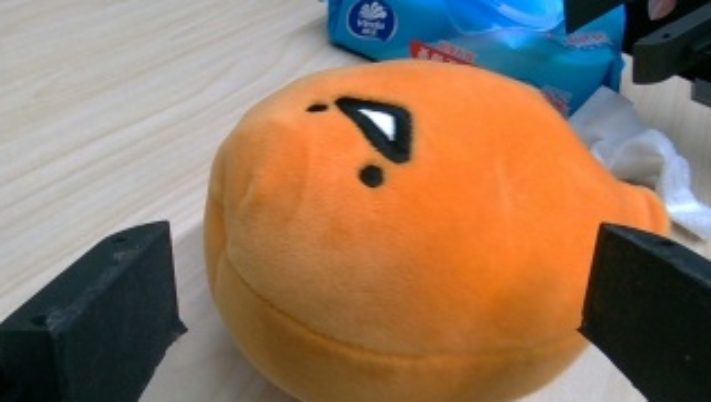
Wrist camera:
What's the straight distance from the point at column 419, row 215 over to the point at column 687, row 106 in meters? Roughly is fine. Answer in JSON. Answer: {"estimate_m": 0.41}
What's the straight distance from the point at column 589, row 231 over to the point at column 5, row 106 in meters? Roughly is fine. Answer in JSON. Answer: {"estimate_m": 0.28}
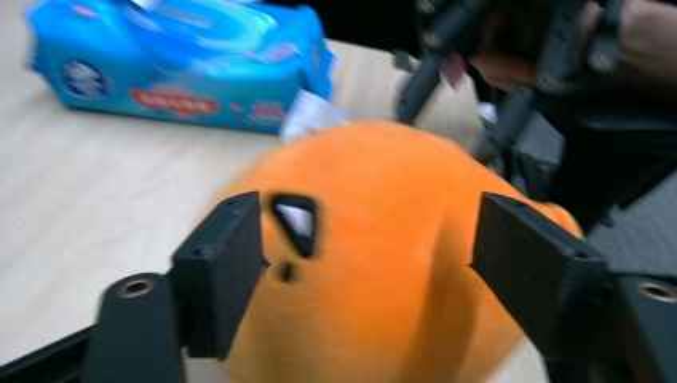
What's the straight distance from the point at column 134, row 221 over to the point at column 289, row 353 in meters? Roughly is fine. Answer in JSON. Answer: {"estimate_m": 0.14}
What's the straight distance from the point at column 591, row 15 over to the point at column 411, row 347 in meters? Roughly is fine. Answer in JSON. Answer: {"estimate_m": 0.17}
